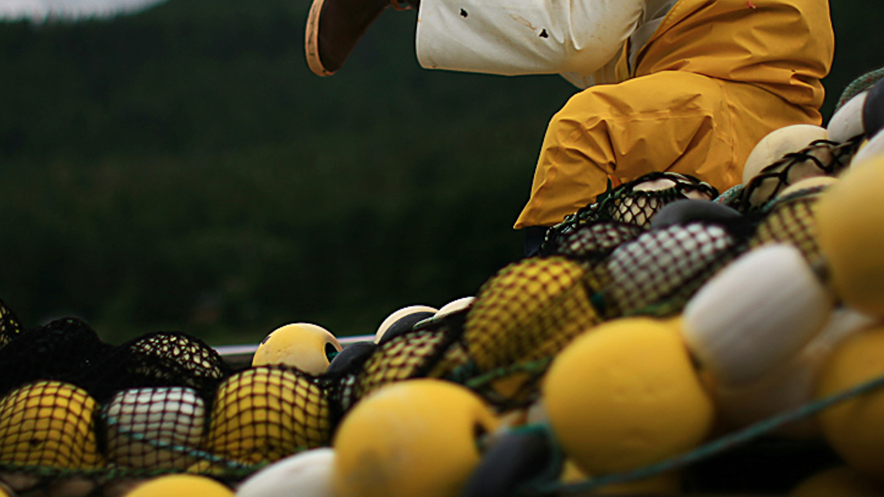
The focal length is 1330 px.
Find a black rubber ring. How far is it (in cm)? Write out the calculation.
Position in the image: (700, 215)
Edge pixels: (652, 215), (747, 220)
Apparent size = √((747 - 652)² + (220 - 215)²) = 95 px
Real size ≈ 11.5 cm
Depth = focal length · real size / apparent size = 1330 · 11.5 / 95 = 161.0 cm
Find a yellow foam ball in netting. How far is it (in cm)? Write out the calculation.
Position in the image: (626, 396)
Edge pixels: (545, 412), (700, 381)
Apparent size = √((700 - 545)² + (412 - 381)²) = 158 px
Real size ≈ 15.2 cm
Depth = focal length · real size / apparent size = 1330 · 15.2 / 158 = 127.9 cm
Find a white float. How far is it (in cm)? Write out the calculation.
Position in the image: (755, 314)
Edge pixels: (697, 358), (812, 270)
Apparent size = √((812 - 697)² + (358 - 270)²) = 145 px
Real size ≈ 13.8 cm
Depth = focal length · real size / apparent size = 1330 · 13.8 / 145 = 126.6 cm
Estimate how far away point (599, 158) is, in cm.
212.6
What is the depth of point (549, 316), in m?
1.516
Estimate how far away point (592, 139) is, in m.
2.127
